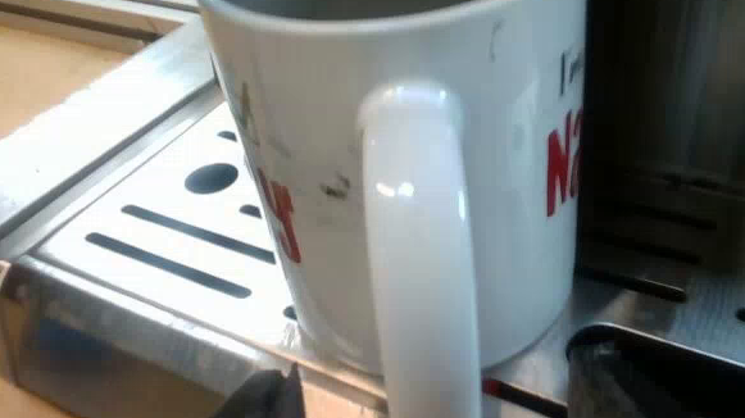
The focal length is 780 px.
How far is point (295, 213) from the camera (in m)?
0.171
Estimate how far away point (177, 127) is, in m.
0.311
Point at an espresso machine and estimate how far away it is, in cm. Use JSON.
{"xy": [145, 300], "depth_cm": 23.4}
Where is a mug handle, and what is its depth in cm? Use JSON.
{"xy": [418, 230], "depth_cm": 12.3}
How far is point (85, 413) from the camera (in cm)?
25.5
